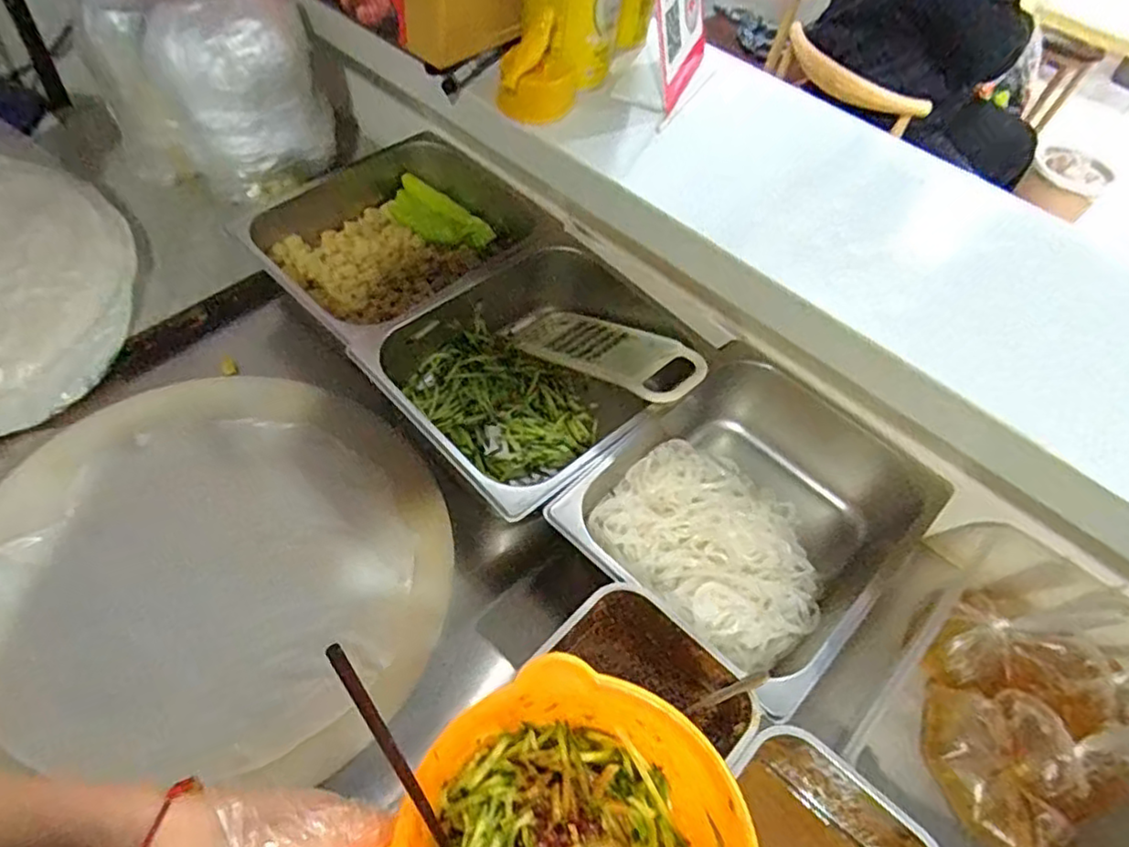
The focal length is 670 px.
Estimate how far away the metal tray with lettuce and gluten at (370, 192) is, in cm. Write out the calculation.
Edge pixels: (288, 294), (496, 174)
True size ≈ 30.6 cm
Size in pixels = √((496 - 288)² + (294 - 174)²) = 240 px
Depth = focal length · true size / size in pixels = 670 · 30.6 / 240 = 85.4 cm
